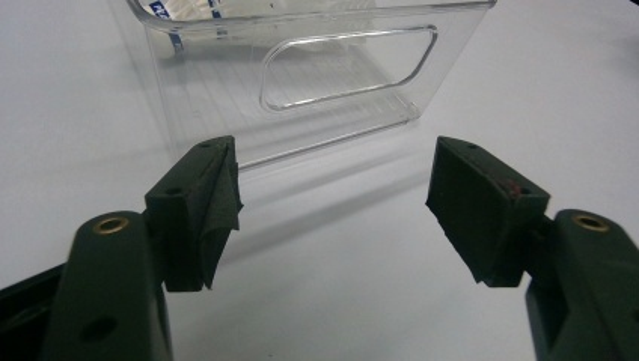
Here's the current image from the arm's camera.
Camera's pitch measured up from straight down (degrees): 38
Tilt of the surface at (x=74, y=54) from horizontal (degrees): 0
